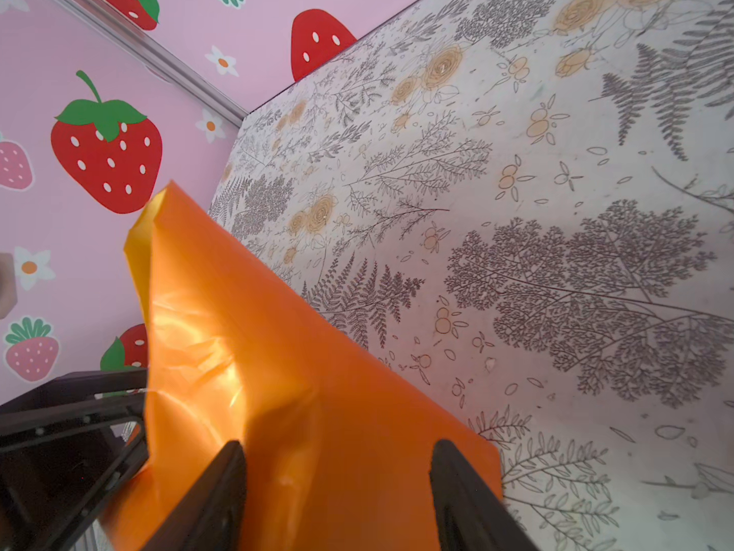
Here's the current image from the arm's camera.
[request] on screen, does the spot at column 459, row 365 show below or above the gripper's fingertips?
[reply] Above
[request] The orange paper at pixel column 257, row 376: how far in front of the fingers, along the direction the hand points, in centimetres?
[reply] 0.8 cm
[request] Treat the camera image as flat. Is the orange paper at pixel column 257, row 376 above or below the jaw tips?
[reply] Above
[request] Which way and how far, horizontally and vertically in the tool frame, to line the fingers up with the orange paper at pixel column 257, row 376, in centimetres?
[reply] Left: 2.3 cm, up: 2.2 cm
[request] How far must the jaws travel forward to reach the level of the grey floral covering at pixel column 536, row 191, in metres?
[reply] 0.145 m
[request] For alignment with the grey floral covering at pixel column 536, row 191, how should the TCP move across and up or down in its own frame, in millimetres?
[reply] Right: 119 mm, up: 33 mm
